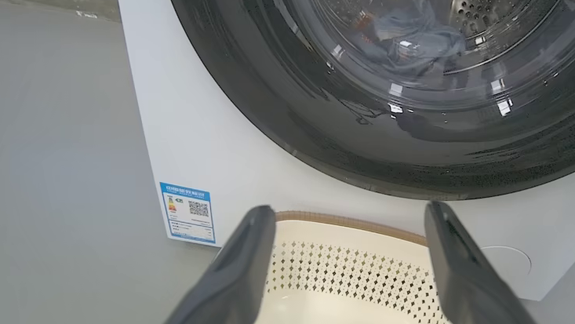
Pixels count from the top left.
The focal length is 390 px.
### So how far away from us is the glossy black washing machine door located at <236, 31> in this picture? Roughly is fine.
~14 in.

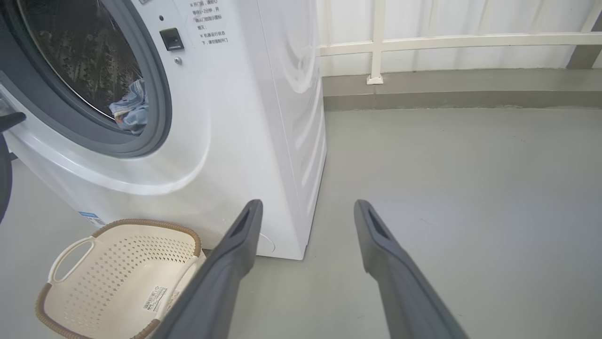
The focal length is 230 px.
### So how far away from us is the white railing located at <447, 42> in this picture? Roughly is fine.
~34 in.

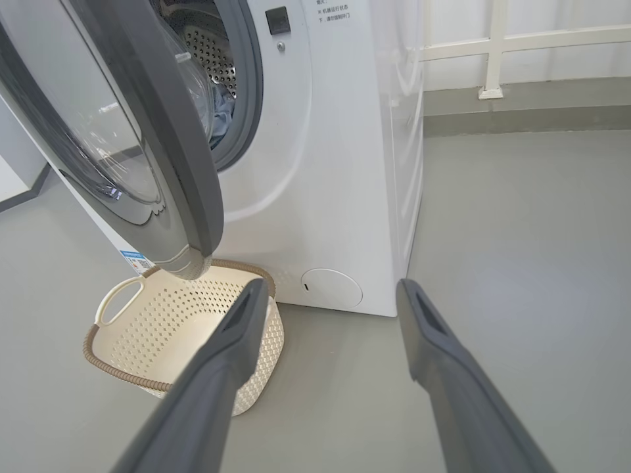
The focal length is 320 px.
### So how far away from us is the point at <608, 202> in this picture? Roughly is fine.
~25 in.

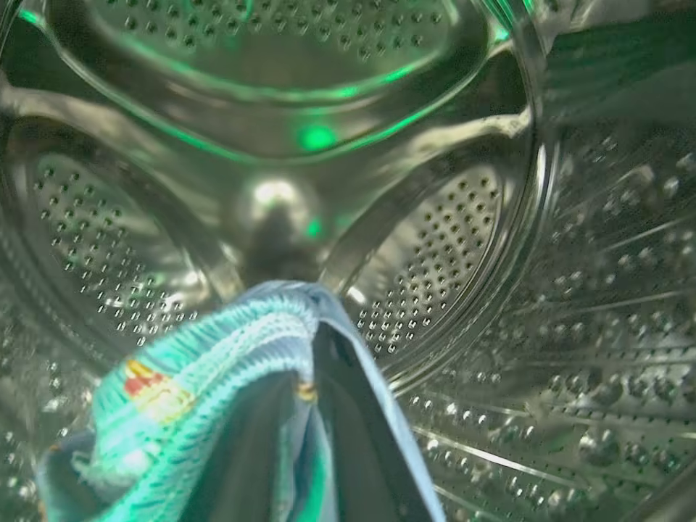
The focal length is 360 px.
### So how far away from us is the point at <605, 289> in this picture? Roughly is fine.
~12 in.

